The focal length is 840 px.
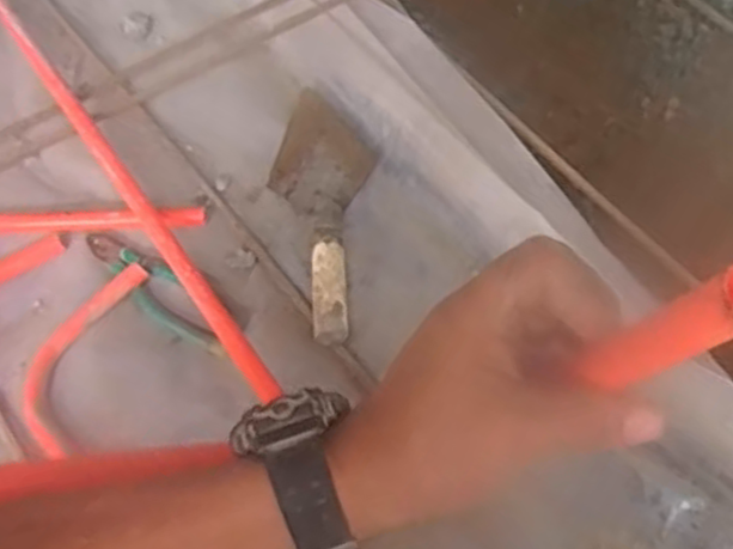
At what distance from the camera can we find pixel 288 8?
1.073 metres

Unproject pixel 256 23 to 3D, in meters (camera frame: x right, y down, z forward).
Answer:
(-0.138, -0.316, 1.067)

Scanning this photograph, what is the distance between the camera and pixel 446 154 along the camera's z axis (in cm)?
89.2

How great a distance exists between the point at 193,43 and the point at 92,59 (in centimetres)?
13.5

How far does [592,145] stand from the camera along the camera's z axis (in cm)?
99.4

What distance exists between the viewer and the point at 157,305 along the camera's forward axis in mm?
854

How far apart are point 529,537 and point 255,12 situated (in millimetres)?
722

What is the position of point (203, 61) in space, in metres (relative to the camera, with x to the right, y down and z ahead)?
(-0.199, -0.261, 1.040)

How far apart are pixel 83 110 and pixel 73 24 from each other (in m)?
0.198

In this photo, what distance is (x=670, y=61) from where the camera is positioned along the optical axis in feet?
3.355

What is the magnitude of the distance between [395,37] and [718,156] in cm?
40.0

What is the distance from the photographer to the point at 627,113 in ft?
3.312

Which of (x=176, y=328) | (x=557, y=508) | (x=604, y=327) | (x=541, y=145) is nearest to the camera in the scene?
(x=604, y=327)

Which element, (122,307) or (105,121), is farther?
(105,121)

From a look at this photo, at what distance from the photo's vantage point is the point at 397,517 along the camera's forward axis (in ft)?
1.088

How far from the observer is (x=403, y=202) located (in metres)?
0.909

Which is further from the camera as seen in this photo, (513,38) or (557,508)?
(513,38)

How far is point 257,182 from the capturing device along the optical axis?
946mm

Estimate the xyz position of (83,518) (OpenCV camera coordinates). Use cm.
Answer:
(-10.7, 9.2, 31.9)

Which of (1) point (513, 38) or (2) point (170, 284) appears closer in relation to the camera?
(2) point (170, 284)

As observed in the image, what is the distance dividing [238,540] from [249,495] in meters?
0.017

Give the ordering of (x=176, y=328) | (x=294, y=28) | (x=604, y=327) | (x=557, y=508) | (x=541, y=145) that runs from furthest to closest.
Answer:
(x=294, y=28) → (x=541, y=145) → (x=176, y=328) → (x=557, y=508) → (x=604, y=327)

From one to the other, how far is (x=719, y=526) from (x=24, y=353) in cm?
67.8
